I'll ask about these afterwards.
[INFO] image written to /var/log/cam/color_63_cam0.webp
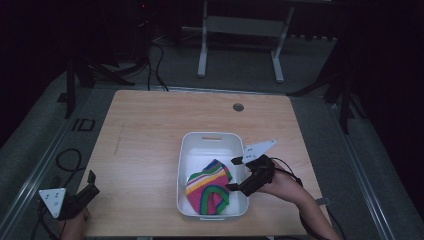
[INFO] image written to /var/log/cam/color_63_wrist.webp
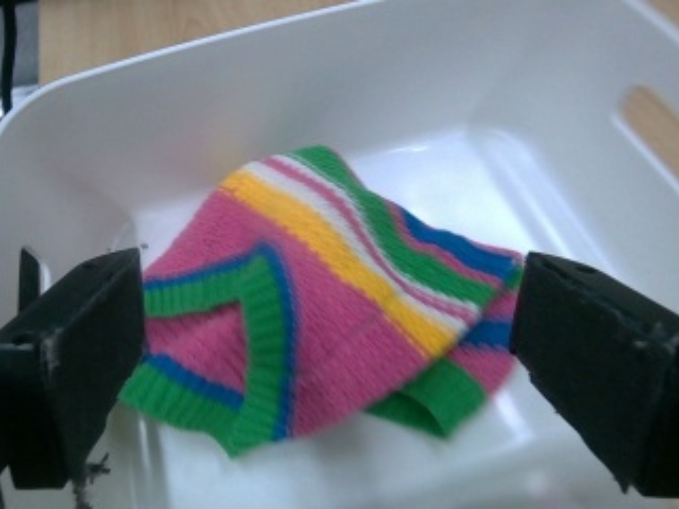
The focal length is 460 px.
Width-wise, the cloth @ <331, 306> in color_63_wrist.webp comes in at 16.5 cm.
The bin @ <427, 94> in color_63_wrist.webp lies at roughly 26.0 cm from the camera.
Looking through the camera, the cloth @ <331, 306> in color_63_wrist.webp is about 18.4 cm away.
